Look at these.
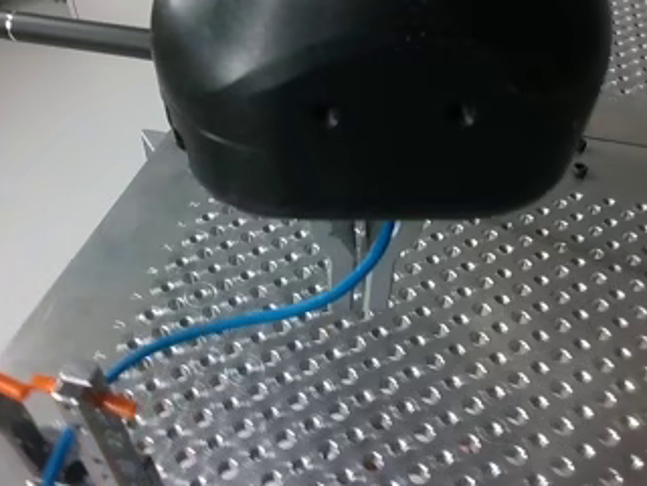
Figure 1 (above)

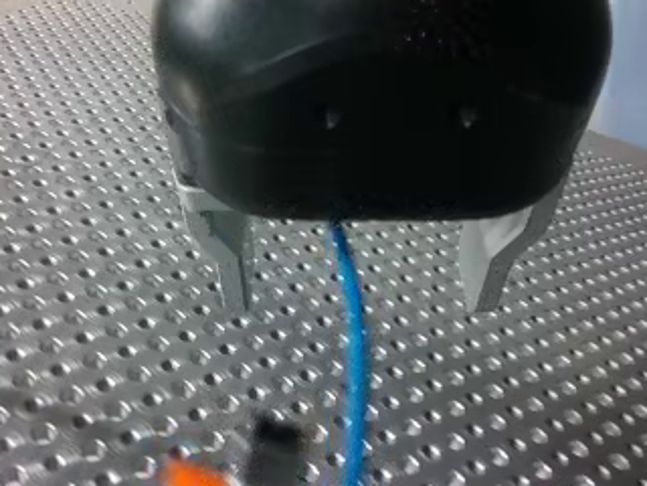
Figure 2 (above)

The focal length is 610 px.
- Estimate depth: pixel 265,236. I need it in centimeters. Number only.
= 36.8
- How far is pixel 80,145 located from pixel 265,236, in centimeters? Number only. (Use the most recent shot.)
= 14.2
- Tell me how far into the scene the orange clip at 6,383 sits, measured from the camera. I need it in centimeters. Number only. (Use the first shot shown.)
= 11.0
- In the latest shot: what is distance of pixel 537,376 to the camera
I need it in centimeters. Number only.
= 32.6
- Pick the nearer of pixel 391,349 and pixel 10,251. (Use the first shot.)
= pixel 391,349
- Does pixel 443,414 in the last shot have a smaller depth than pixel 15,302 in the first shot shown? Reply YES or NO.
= YES
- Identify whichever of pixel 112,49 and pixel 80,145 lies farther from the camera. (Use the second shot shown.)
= pixel 112,49
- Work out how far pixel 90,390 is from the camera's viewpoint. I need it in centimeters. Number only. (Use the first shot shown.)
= 10.4
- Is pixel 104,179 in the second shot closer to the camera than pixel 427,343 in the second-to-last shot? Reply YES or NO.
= NO
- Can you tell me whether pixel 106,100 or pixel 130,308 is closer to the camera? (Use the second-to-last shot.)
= pixel 130,308
